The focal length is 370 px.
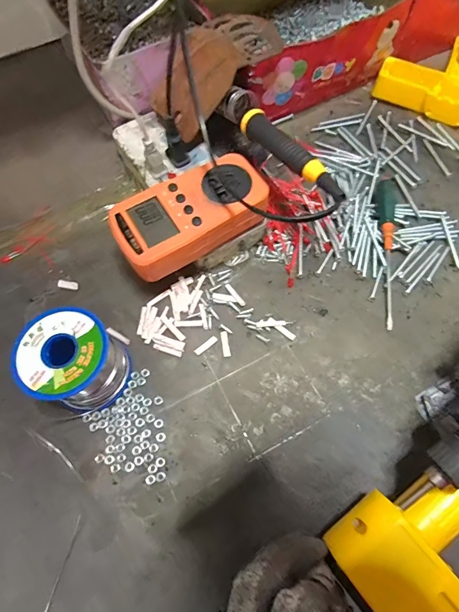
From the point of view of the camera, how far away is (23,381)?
0.813ft

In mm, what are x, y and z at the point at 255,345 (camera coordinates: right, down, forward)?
(23, 34, 318)

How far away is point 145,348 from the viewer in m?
0.32

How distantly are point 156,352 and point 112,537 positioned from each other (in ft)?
0.45

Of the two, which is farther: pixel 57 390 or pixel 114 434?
pixel 114 434

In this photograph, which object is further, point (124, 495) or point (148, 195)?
point (148, 195)

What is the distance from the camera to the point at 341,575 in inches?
8.32

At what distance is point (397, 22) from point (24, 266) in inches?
18.07

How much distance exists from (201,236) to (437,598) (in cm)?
27.0

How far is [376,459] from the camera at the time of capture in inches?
10.95

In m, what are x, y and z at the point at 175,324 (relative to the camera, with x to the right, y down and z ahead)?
(-0.047, 0.016, 0.321)

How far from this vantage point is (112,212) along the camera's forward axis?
0.30 metres

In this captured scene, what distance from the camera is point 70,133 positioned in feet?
1.42

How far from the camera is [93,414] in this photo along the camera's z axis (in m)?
0.30

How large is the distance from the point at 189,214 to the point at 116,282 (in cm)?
10.5

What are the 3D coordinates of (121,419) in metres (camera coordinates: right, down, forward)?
(-0.086, 0.091, 0.293)

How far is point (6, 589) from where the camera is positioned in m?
0.25

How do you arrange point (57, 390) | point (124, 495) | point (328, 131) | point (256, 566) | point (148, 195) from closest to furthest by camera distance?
point (256, 566) → point (57, 390) → point (124, 495) → point (148, 195) → point (328, 131)

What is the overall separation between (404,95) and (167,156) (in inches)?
11.02

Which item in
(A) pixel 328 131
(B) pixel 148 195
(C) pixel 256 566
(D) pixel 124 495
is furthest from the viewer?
(A) pixel 328 131

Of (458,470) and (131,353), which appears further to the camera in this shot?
(131,353)

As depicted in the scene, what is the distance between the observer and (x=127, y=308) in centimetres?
33.4

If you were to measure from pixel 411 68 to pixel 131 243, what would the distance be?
1.282 ft
